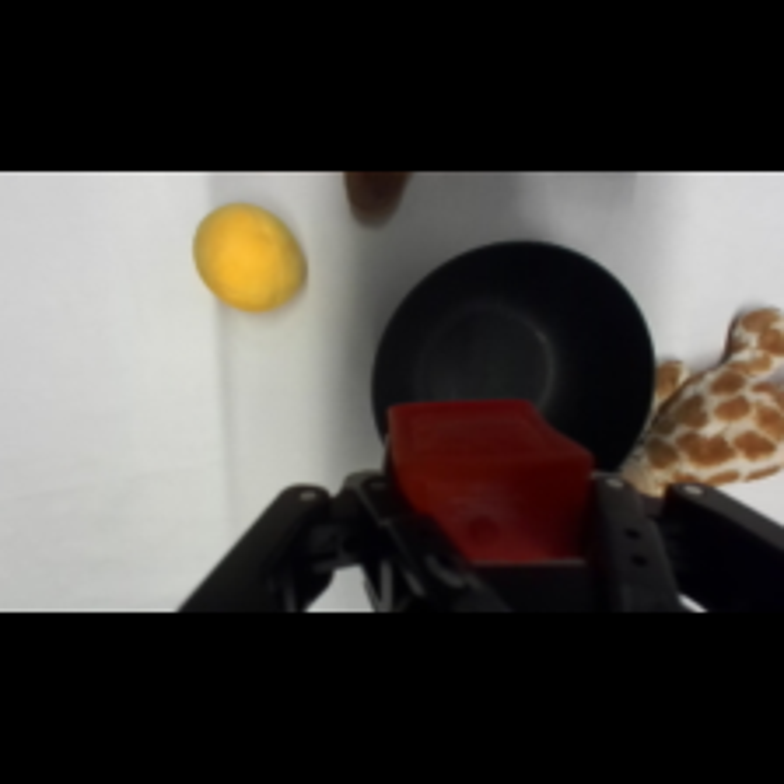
Does the width of the yellow ball exceed 30mm?
(a) No
(b) Yes
b
The round matte black bowl or the small bright red cube: which one is farther away from the camera?
(a) the round matte black bowl
(b) the small bright red cube
a
i need the depth for the yellow ball
(a) 250mm
(b) 912mm
(c) 477mm
a
What's the distance from my viewpoint to the spotted giraffe-patterned soft toy?
(a) 555mm
(b) 143mm
(c) 1093mm
(d) 282mm
d
